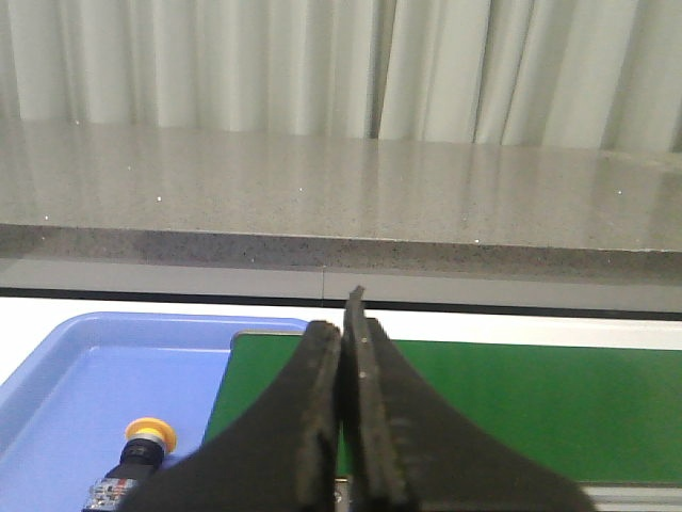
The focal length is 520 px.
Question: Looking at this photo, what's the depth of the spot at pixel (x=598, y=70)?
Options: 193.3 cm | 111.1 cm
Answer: 111.1 cm

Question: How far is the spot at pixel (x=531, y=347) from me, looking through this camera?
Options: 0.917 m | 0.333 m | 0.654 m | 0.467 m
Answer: 0.467 m

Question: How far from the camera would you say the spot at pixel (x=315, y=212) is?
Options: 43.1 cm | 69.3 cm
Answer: 69.3 cm

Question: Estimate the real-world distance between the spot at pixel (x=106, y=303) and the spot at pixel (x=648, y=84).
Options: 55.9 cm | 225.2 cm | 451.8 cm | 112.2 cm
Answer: 112.2 cm

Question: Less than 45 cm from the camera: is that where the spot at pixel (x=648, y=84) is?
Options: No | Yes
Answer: No

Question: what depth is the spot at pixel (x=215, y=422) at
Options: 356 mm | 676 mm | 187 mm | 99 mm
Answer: 356 mm

